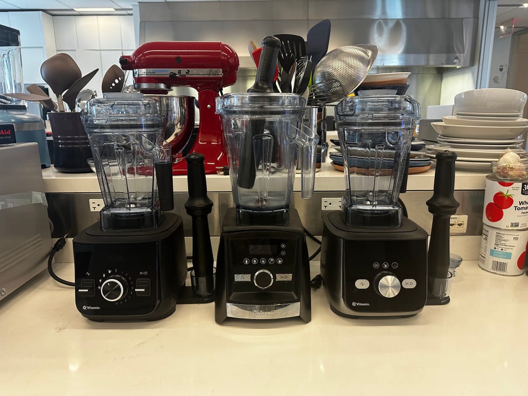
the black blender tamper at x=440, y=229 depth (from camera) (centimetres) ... 105.3
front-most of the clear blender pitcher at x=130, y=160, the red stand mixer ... clear blender pitcher
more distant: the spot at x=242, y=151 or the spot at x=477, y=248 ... spot at x=477, y=248
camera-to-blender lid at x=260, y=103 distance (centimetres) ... 98.2
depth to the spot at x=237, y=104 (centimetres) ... 99.2
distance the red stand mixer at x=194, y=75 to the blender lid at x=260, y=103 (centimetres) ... 39.6
